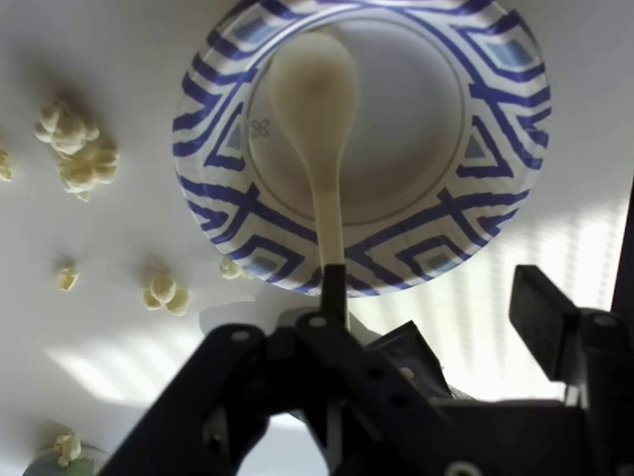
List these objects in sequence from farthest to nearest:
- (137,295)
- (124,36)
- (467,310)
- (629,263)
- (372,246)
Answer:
(629,263) → (467,310) → (137,295) → (372,246) → (124,36)

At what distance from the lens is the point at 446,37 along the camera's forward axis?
18.4 cm

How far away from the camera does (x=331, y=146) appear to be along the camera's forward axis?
0.206 m

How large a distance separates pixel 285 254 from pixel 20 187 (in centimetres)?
12.3

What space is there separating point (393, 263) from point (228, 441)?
15.1 centimetres

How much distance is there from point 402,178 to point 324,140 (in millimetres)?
51

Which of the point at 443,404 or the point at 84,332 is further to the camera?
the point at 84,332

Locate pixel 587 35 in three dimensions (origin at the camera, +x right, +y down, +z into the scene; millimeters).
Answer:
(114, -86, 200)

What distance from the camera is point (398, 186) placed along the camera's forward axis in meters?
0.240

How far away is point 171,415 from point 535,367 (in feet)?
1.073

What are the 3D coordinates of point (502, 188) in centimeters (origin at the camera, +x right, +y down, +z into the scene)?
(8.2, -2.2, 20.9)

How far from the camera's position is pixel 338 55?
19.3 centimetres

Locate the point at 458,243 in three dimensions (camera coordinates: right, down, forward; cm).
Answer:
(6.7, 0.3, 22.5)

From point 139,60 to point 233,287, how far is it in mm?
128

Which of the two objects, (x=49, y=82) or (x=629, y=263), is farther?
(x=629, y=263)

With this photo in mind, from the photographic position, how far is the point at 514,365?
0.347 meters

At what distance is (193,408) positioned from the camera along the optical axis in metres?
0.092

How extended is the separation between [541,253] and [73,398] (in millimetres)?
310

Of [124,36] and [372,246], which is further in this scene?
[372,246]

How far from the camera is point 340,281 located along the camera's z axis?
14.8cm

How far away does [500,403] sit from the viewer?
0.095 meters

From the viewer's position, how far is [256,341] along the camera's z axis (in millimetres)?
114

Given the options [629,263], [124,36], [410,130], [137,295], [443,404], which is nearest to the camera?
[443,404]
